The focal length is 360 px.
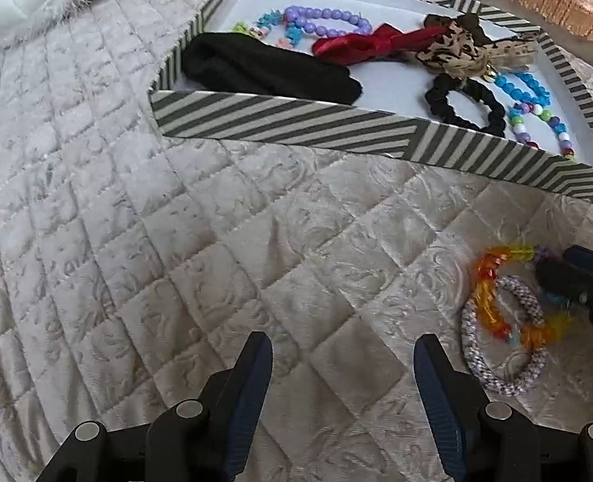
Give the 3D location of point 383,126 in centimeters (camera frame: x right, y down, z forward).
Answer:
(4.5, -6.1, 18.0)

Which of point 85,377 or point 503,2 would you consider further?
point 503,2

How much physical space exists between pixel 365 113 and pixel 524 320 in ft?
0.449

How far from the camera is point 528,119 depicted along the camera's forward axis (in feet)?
0.781

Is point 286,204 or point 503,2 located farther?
point 503,2

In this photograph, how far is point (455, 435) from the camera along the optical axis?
6.6 cm

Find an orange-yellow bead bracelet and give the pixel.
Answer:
(491, 294)

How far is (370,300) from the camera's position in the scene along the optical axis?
0.530ft

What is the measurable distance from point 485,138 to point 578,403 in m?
0.158

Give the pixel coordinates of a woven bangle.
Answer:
[503,384]

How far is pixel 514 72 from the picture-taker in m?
0.271

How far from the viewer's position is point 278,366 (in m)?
0.144

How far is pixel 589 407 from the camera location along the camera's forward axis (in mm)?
132

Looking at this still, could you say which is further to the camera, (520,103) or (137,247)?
(520,103)

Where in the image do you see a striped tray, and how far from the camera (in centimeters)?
(288, 125), 18.9 centimeters

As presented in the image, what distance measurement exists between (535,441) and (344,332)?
10.3 cm

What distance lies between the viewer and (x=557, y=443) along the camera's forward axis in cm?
5.7

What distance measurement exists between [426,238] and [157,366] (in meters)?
0.146

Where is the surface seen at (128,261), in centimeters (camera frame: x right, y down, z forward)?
(-8.4, 0.9, 16.5)

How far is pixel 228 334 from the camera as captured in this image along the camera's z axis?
0.150 meters
